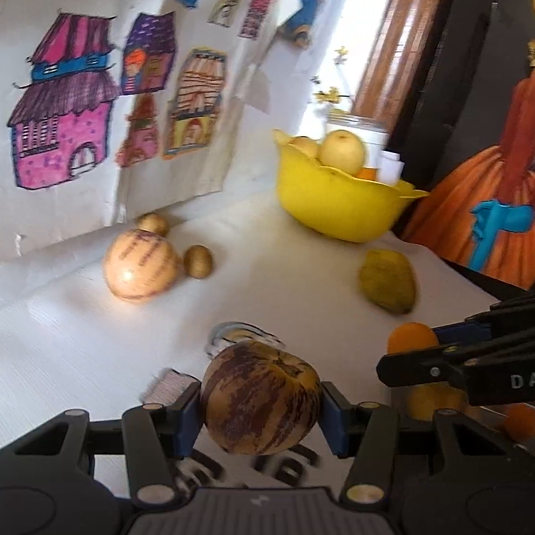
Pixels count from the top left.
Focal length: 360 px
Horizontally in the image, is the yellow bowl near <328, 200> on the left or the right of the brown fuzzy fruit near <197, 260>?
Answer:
right
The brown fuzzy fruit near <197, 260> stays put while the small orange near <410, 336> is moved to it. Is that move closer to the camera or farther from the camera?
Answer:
farther
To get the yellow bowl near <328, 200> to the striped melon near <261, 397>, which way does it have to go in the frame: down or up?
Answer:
down
